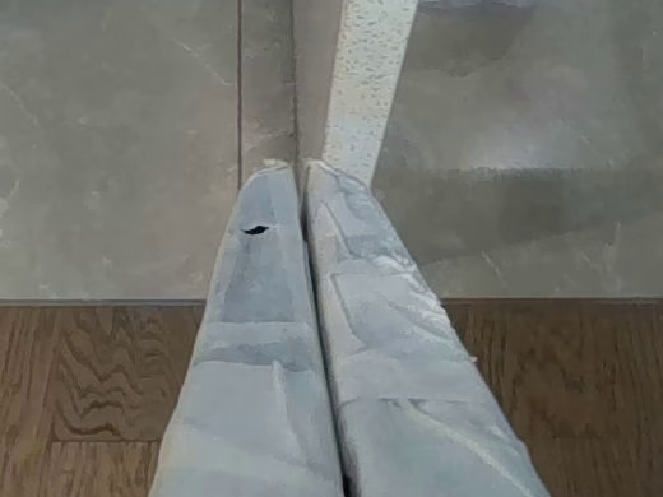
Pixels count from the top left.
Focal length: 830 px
What's the distance to the spot at (251, 149) from the camera position, in m? Return JSON.
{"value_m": 0.877}

What's the range from the camera to the spot at (497, 272), in m? Return JSON.
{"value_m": 0.841}

Of the spot at (435, 111) and the spot at (75, 309), which sits deeper in the scene? Return JSON.
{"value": "spot at (435, 111)"}

Is the gap between the camera and the spot at (3, 442) smaller than 1 metre? Return JSON.
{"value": true}

